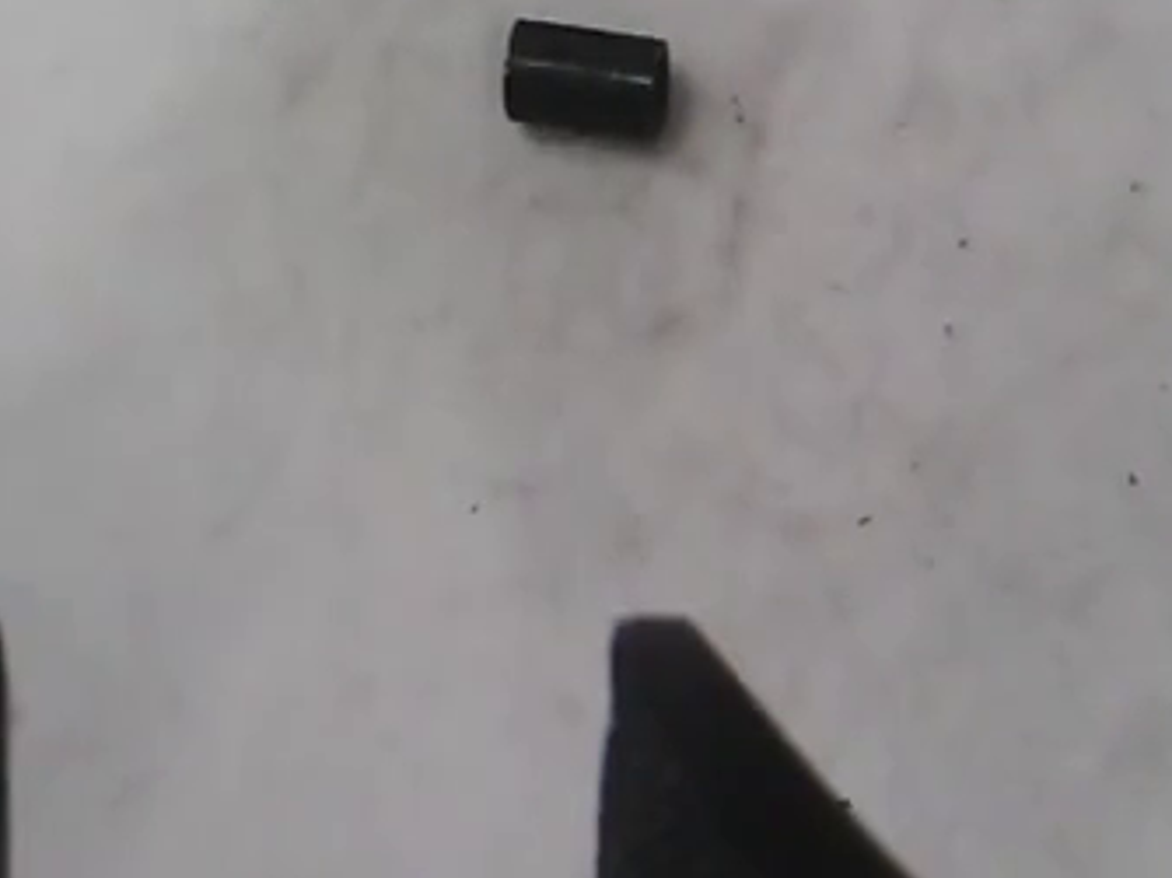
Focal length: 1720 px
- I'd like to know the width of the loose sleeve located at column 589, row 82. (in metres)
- 0.020 m
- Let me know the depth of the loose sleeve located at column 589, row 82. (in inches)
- 12.4 in
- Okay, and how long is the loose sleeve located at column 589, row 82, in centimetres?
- 3.0 cm
